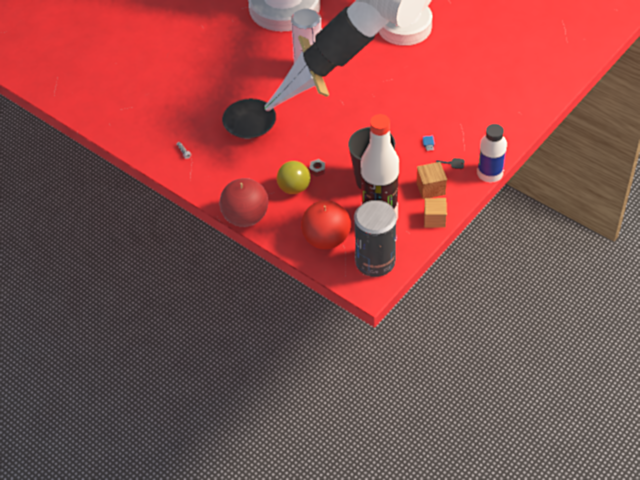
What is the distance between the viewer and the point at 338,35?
1.968 meters

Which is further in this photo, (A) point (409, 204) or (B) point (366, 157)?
(A) point (409, 204)

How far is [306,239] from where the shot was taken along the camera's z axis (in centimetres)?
200.0

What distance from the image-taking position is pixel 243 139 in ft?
7.164

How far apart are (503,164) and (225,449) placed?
38.84 inches

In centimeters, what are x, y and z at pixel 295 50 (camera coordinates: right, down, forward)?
(-4.4, -34.4, 222.2)

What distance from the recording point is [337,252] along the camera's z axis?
2020mm

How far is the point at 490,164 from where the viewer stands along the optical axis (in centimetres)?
206.6

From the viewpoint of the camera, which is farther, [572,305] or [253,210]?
[572,305]

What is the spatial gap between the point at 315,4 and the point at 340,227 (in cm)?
57.3

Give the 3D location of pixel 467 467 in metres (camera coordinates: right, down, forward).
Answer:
(0.317, 0.490, 2.634)

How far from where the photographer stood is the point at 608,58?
227.8 centimetres

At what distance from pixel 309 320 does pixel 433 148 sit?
2.757ft

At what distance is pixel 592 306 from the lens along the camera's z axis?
113.42 inches

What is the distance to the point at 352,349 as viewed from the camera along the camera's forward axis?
111.42 inches

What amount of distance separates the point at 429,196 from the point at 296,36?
1.263 feet

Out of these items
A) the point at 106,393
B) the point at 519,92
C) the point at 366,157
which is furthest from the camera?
the point at 106,393
